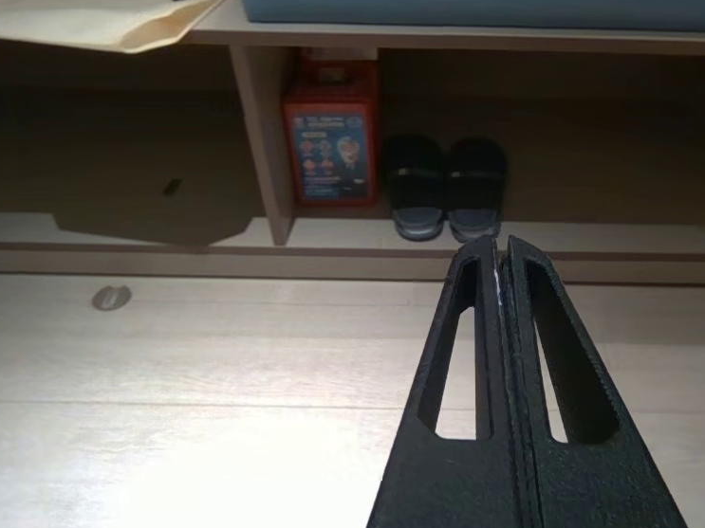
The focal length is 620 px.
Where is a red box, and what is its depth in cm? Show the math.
Pixel: (331, 101)
Opposite edges: (330, 63), (330, 205)
Size in the image = 205 - 63 = 142 px
Physical size ~ 22.9 cm
Distance from the camera = focal length * physical size / size in the image = 620 * 22.9 / 142 = 100.0 cm
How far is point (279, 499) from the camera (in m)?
0.77
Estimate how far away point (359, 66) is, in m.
1.00
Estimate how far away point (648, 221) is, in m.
1.05
